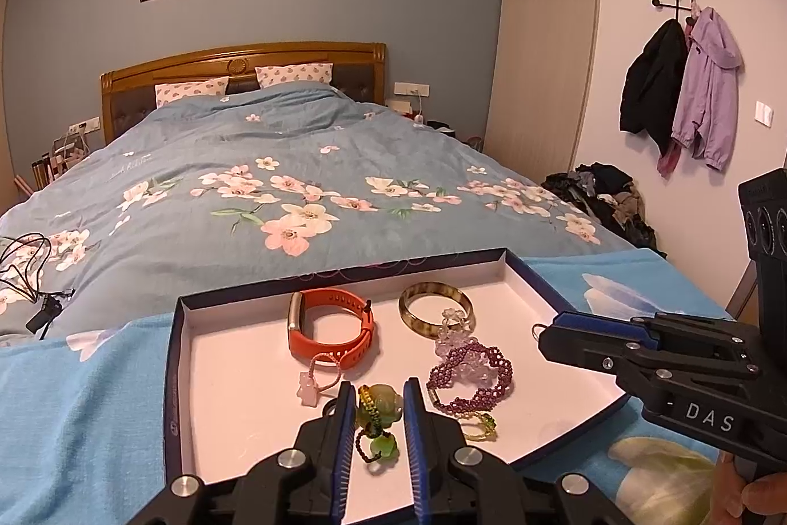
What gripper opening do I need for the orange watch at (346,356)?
5.9 cm
